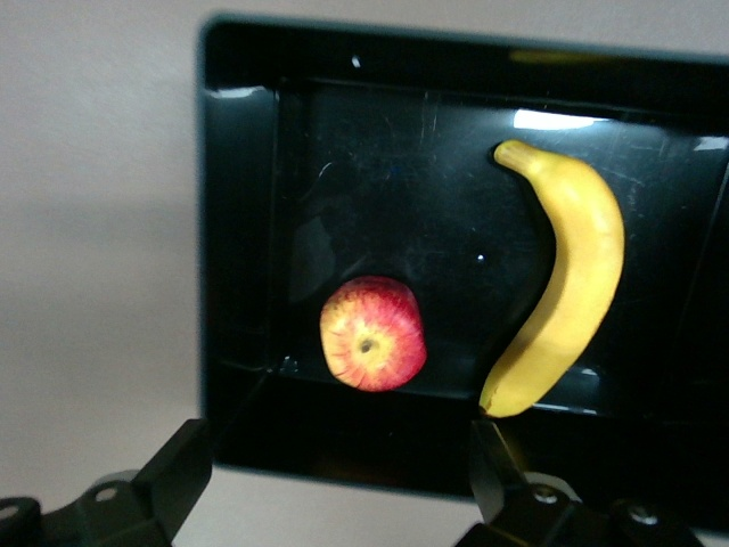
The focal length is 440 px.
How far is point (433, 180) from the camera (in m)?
0.30
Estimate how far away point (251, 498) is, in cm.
38.6
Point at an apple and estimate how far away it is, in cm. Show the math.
Position in the image: (374, 333)
Edges: (321, 342), (422, 325)
Apparent size = √((422 - 321)² + (342 - 325)²) = 102 px
Actual size ≈ 6.2 cm
Depth = focal length × actual size / apparent size = 440 × 6.2 / 102 = 26.7 cm
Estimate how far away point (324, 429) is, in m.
0.29
